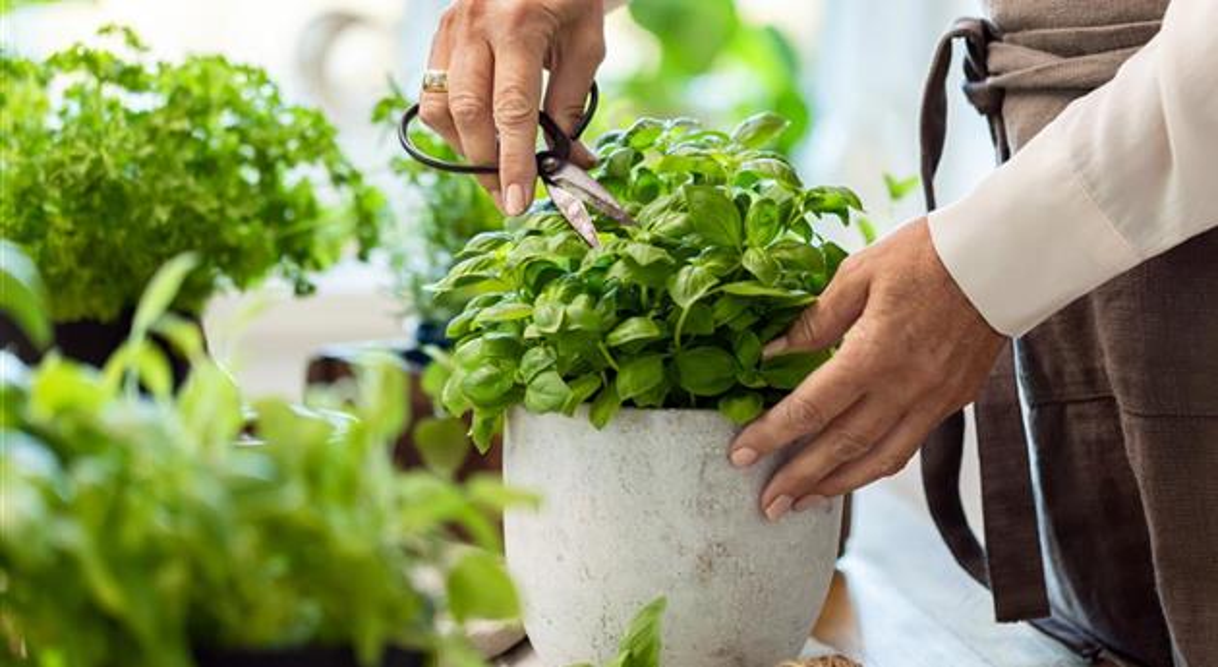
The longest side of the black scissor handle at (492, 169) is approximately 0.4 feet.
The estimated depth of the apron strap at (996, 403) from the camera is 5.3 feet.
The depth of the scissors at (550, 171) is 5.1 feet.
